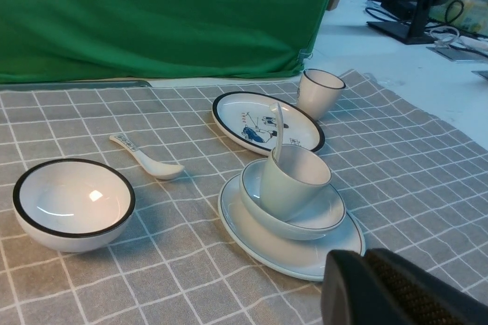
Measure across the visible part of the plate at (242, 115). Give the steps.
Physical size ≈ 19.0 cm
Opposite edges: (212, 104), (321, 147)
Apparent size = √((321 - 212)² + (147 - 104)²) = 117 px
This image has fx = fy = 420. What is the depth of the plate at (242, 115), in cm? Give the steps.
Depth = focal length · physical size / apparent size = 420 · 19.0 / 117 = 68.2 cm
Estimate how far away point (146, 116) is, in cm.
65.9
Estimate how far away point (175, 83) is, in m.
0.77
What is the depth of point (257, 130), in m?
0.69
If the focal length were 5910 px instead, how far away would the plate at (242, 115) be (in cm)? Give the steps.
Depth = focal length · physical size / apparent size = 5910 · 19.0 / 117 = 959.7 cm
